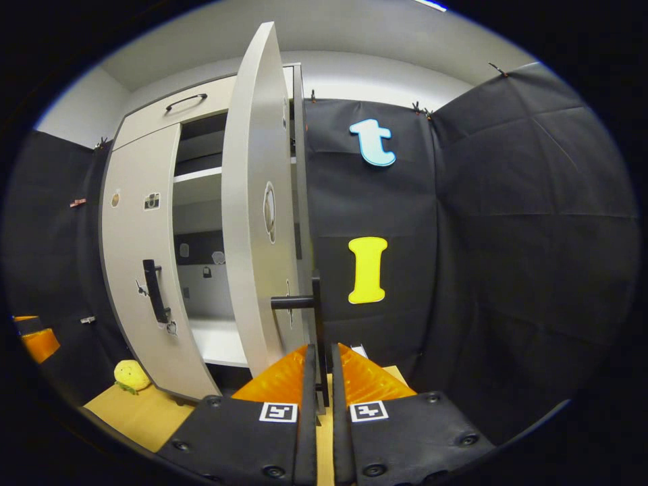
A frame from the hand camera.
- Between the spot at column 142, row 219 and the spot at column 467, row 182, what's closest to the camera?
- The spot at column 142, row 219
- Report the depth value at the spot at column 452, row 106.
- 24.9 in
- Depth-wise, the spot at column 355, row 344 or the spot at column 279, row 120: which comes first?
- The spot at column 279, row 120
